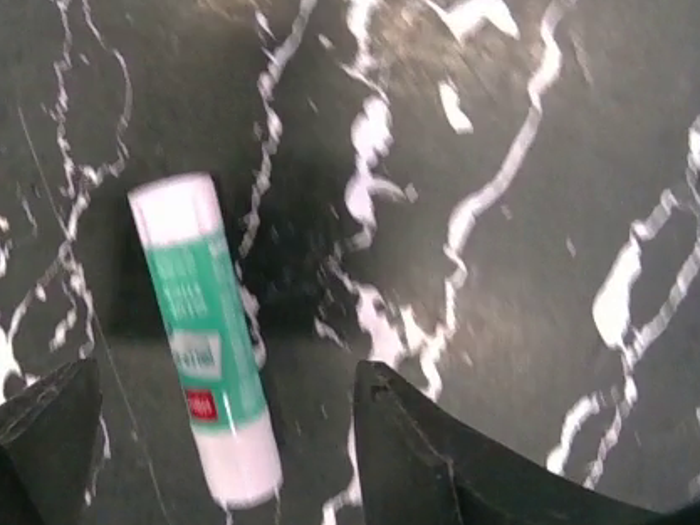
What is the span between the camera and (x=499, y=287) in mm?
189

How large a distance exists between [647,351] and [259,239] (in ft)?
0.341

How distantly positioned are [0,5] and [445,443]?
14.0 cm

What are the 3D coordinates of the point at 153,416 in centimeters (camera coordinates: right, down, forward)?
(-5.4, 4.2, 19.2)

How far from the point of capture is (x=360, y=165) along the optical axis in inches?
6.98

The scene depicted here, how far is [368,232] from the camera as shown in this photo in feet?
0.597

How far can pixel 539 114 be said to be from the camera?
0.177m

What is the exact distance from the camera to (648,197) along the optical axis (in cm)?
18.5

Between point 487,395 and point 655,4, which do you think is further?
point 487,395

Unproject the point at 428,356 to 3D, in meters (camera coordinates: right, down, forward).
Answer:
(0.020, 0.025, 0.193)

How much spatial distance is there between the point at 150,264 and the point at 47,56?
0.054 metres

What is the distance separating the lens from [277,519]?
20.4 cm

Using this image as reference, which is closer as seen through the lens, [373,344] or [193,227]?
[193,227]

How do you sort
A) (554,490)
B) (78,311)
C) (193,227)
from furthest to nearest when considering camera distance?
(78,311)
(193,227)
(554,490)

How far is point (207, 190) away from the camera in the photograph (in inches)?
6.43

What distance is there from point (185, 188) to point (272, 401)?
0.213 ft

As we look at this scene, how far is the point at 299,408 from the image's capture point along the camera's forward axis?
0.194 m

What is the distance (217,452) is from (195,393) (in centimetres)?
1.7

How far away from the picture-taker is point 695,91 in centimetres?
17.9

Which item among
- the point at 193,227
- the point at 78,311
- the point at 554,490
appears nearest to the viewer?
the point at 554,490

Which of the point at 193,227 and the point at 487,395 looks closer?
the point at 193,227

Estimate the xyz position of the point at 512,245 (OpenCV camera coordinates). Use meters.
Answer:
(0.039, -0.004, 0.186)

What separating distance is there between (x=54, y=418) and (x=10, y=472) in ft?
0.070
